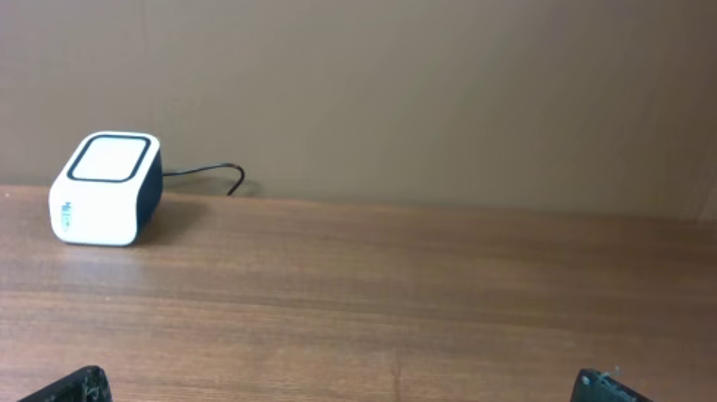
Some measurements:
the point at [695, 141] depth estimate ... 25 in.
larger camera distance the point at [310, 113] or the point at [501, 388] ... The point at [310, 113].
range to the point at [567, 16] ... 22 in.
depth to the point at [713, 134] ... 24 in.
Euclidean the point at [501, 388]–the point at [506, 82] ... 15 in.
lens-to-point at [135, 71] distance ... 22 in.
